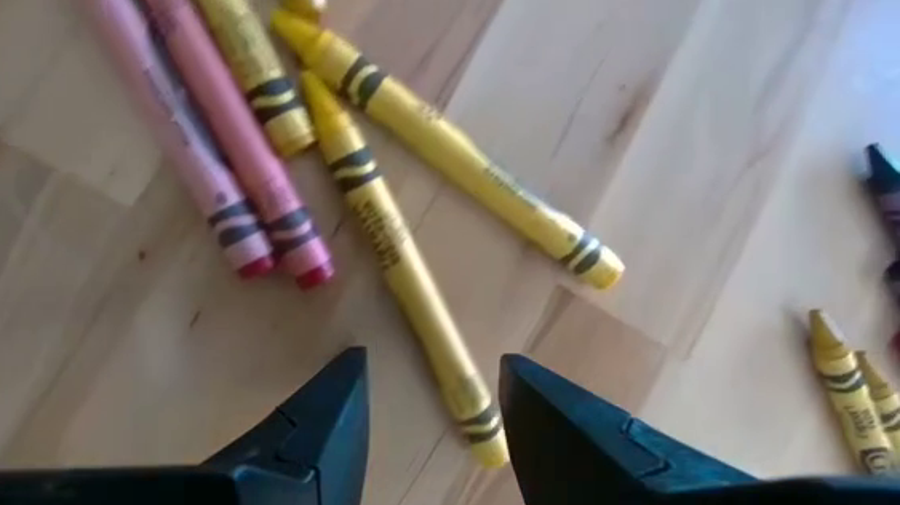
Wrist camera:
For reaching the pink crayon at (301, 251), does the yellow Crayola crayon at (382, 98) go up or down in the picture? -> Down
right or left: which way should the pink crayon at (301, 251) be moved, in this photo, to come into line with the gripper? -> Right
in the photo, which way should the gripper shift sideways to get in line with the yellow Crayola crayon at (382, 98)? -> Left
